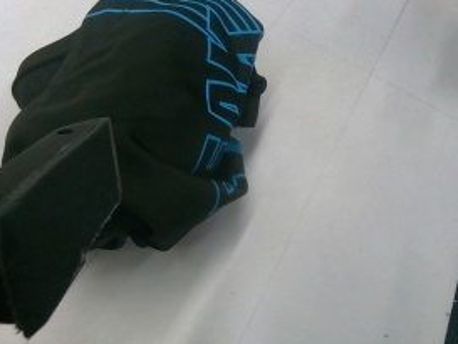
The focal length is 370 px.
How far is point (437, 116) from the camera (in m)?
0.298
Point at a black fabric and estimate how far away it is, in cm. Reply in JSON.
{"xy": [156, 72], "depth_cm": 16.6}
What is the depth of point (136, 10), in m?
0.186
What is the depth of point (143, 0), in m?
0.191
